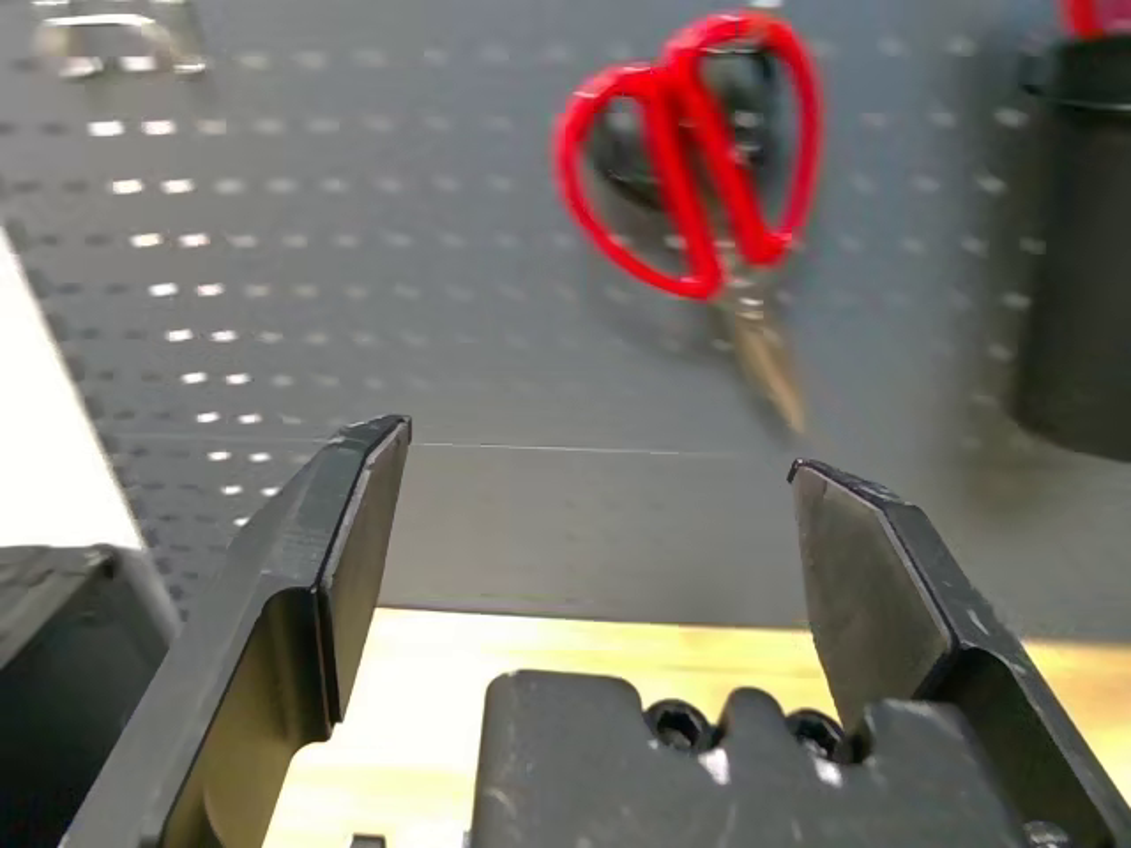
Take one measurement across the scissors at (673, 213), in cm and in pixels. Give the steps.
Physical size ≈ 9.0 cm
Opposite edges: (570, 206), (803, 222)
Size in pixels = √((803 − 570)² + (222 − 206)²) = 234 px
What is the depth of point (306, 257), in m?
0.311
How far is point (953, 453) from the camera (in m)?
0.325
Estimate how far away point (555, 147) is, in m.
0.270
